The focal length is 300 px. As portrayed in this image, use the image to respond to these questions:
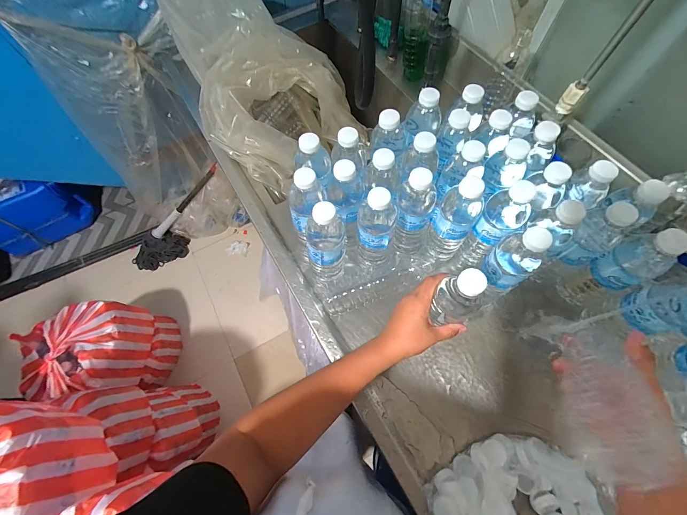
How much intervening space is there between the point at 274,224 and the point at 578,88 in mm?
560

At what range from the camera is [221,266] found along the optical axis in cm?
156.3

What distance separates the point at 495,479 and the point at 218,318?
1353 mm

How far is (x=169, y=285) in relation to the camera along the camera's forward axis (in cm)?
148.6

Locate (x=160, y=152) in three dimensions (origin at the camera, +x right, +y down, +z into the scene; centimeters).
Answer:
(-73.1, -42.0, 121.8)

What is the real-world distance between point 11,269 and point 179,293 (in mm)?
985

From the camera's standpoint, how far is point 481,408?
48.0cm

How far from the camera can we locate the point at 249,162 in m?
0.665

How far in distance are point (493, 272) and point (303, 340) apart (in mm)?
600

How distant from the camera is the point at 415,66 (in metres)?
0.776

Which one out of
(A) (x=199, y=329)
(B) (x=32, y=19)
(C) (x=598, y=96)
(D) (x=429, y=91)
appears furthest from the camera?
(A) (x=199, y=329)

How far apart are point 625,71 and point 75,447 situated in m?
1.288

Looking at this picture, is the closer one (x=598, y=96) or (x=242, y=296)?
(x=598, y=96)

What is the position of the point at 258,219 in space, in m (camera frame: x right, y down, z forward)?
(-0.174, -0.077, 0.625)

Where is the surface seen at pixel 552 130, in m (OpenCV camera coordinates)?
(0.302, -0.184, 0.441)

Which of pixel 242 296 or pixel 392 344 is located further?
pixel 242 296

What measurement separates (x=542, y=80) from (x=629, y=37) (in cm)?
15.5

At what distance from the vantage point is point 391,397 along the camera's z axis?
0.488m

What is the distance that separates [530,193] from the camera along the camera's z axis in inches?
15.97

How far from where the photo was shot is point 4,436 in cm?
52.2

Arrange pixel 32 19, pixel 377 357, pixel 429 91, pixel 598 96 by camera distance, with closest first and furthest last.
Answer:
pixel 377 357 < pixel 429 91 < pixel 598 96 < pixel 32 19

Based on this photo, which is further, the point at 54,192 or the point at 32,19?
the point at 54,192

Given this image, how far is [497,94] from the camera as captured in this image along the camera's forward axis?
63.6 centimetres
